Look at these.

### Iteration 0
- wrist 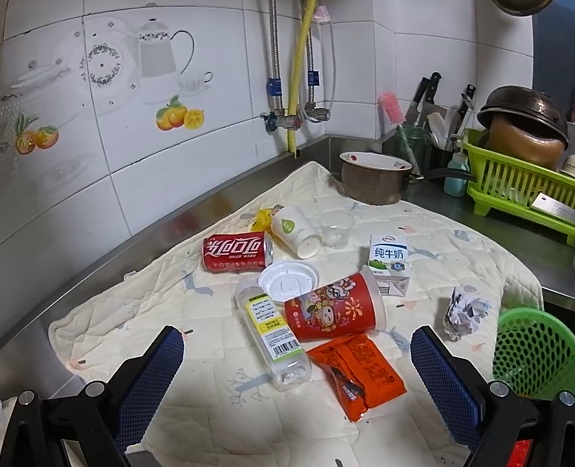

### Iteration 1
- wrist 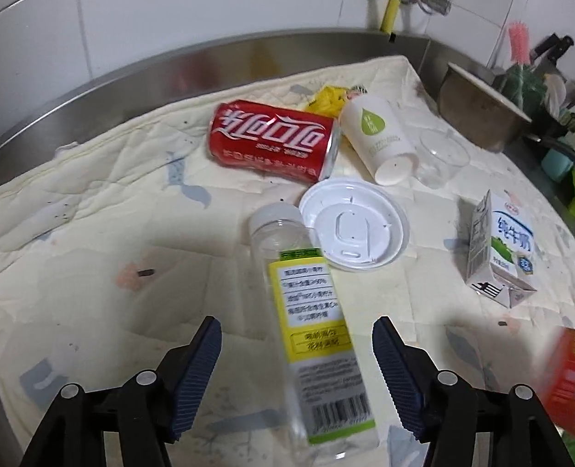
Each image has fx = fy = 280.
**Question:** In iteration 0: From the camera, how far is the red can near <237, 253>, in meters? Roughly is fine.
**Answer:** 0.44

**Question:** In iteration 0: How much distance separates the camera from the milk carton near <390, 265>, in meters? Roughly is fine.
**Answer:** 0.40

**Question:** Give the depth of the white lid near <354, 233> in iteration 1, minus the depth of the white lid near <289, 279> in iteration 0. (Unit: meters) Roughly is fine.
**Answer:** -0.21

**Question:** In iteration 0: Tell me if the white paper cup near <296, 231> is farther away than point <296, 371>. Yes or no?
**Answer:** yes

